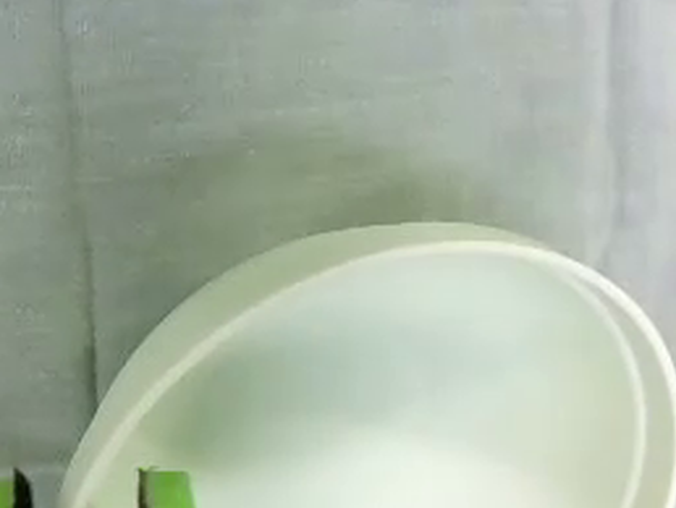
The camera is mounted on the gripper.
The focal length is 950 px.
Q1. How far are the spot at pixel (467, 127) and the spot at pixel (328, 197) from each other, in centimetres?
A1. It comes to 3.2 cm.

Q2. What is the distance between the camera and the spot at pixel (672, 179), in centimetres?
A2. Its depth is about 21.0 cm.

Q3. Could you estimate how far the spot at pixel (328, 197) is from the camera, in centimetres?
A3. It's about 18.2 cm away.

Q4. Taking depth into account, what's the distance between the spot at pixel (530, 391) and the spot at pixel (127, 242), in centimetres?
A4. roughly 8.4 cm

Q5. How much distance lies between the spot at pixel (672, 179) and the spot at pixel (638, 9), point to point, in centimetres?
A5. About 4.0 cm apart.

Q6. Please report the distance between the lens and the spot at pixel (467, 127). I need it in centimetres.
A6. Estimated at 18.9 cm.

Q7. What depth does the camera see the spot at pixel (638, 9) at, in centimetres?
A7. Roughly 19.3 cm.

